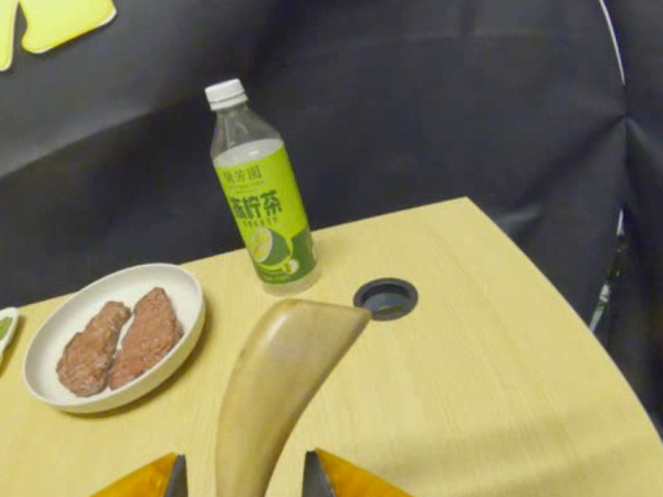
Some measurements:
1. Guess how far the spot at pixel (142, 93) is from the lens.
(1) 497 mm
(2) 965 mm
1
2. depth from camera for the spot at pixel (260, 222)
(1) 343 mm
(2) 512 mm
1
3. Can you tell how far the spot at pixel (148, 438) is from the camera?
(1) 76 mm
(2) 470 mm
(3) 139 mm
(4) 256 mm
4
4. Seen from the camera, which is farther off, the spot at pixel (7, 132) or the spot at pixel (474, 488)?
(1) the spot at pixel (474, 488)
(2) the spot at pixel (7, 132)
2
5. What's the range from the camera to the spot at pixel (37, 209)?
(1) 1018 mm
(2) 1958 mm
(3) 3763 mm
(4) 530 mm
4
6. Report the depth value at the spot at pixel (522, 86).
(1) 1104 mm
(2) 553 mm
2
